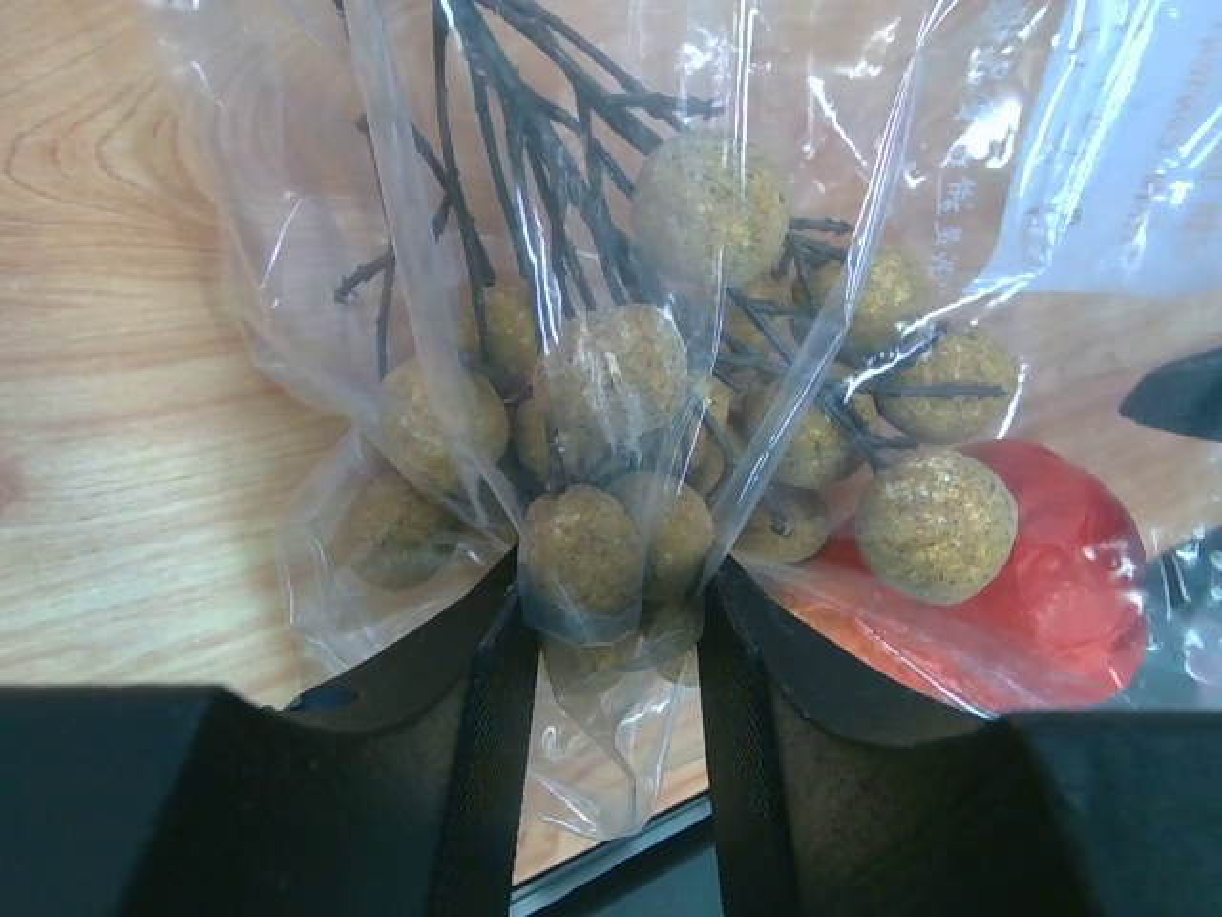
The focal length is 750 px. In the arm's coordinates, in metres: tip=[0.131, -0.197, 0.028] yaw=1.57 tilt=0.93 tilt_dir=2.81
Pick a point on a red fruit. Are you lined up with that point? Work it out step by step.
Red fruit: at (1051, 635)
Going straight down, the gripper lands at: (618, 566)
Offset right in the picture ≈ 0.080 m
Offset up in the picture ≈ -0.014 m
Picture right, in the arm's axes = (cos(yaw), sin(yaw)) = (cos(1.57), sin(1.57)) = (0.001, 1.000)
Picture up, in the arm's axes = (-sin(yaw), cos(yaw)) = (-1.000, 0.001)
Move = offset right × picture right + offset up × picture up = 0.080 × (0.001, 1.000) + (-0.014) × (-1.000, 0.001) = (0.014, 0.080) m
New position = tip + move = (0.131, -0.197) + (0.014, 0.080) = (0.145, -0.117) m
Length of the move = √(0.014² + 0.080²) = 0.081 m
Lined up (within 0.02 m)? 0.081 ≥ 0.02, so no
